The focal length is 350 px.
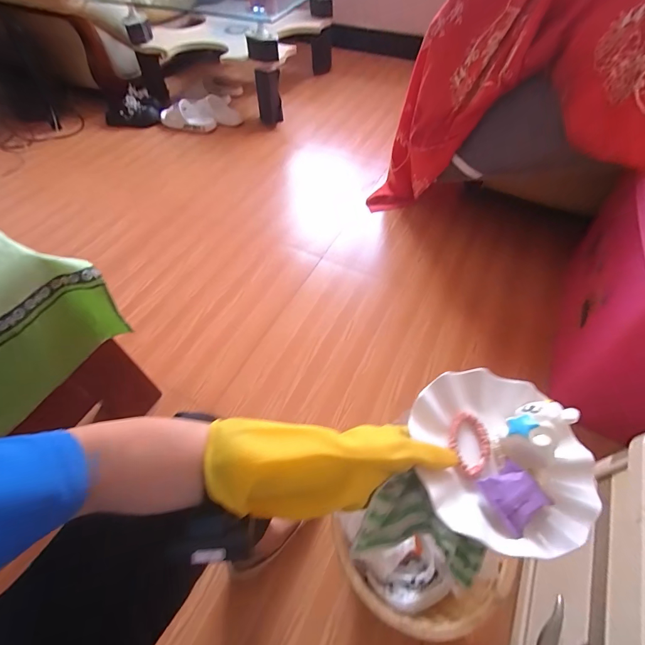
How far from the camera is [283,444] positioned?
315mm

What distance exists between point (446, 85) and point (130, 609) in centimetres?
123.4

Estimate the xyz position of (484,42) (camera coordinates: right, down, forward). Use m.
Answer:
(0.395, -0.685, 0.861)

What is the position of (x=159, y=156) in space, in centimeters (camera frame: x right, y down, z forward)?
(-75.9, -77.1, 163.6)

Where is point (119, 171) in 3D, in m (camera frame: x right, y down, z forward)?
(-0.932, -0.693, 1.618)

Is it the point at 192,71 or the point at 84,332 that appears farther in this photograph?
the point at 192,71

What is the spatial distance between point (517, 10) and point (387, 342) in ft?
2.778

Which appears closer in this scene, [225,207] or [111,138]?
[225,207]

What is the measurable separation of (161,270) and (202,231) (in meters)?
0.224

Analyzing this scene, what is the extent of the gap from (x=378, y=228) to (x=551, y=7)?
0.681 m

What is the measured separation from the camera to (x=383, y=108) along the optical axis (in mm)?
1750

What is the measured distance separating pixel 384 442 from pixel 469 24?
3.457ft

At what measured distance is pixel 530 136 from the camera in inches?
32.56

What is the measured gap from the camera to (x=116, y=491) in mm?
306

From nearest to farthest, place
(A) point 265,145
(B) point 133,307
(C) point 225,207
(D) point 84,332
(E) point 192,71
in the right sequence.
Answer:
(D) point 84,332 < (B) point 133,307 < (C) point 225,207 < (A) point 265,145 < (E) point 192,71

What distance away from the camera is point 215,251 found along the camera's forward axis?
47.95 inches

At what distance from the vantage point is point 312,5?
183.8 centimetres

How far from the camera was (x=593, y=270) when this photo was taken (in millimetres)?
949

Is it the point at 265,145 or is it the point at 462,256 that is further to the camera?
the point at 265,145

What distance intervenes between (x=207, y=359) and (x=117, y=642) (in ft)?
2.198

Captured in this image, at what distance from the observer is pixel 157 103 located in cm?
173.4

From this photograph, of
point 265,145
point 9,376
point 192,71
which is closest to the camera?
point 9,376

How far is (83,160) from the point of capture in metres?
1.672
